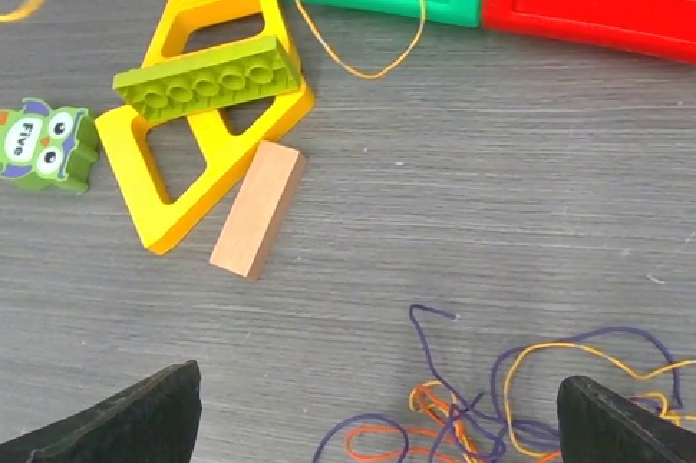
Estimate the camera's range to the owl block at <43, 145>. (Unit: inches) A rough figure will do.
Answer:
Around 15 in.
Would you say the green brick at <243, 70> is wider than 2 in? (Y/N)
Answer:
N.
